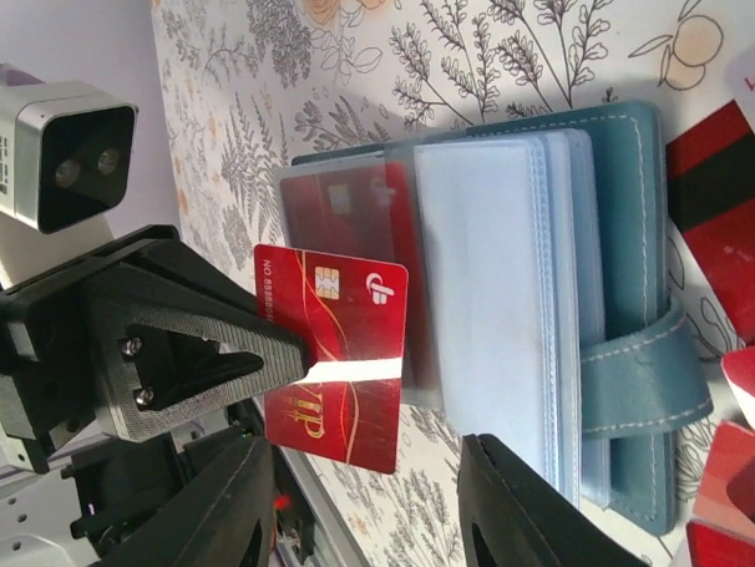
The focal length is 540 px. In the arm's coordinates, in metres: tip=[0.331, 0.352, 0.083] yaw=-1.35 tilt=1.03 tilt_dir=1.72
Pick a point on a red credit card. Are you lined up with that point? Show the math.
Red credit card: pixel (328, 295)
Where the gripper would land if lowered vertically: (595, 369)
Offset right in the image ~ -0.082 m
Offset up in the image ~ -0.006 m, after correcting for the viewing angle (in raw pixels, the point is above the landing spot)
Image right, in the arm's axes = (cos(yaw), sin(yaw)) = (cos(-1.35), sin(-1.35)) = (0.219, -0.976)
Image up, in the arm's axes = (-sin(yaw), cos(yaw)) = (0.976, 0.219)
Move = offset right * image right + offset up * image up = -0.082 * (0.219, -0.976) + (-0.006) * (0.976, 0.219) = (-0.024, 0.079) m
New position = tip + move = (0.331, 0.352) + (-0.024, 0.079) = (0.307, 0.431) m
Distance to move = sqrt((-0.024)**2 + 0.079**2) = 0.083 m
Lined up (within 0.02 m)? 0.083 >= 0.02, so no
